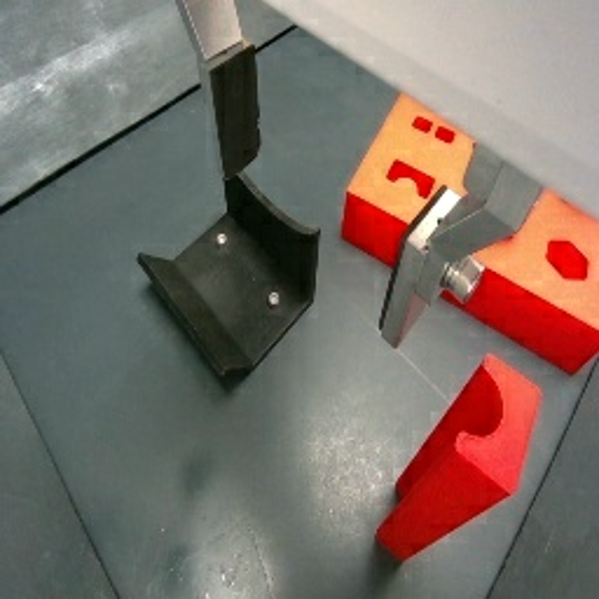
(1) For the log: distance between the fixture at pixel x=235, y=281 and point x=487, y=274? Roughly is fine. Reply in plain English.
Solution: Estimated: 22 cm.
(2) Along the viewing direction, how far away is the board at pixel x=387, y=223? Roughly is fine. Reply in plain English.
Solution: Approximately 33 cm.
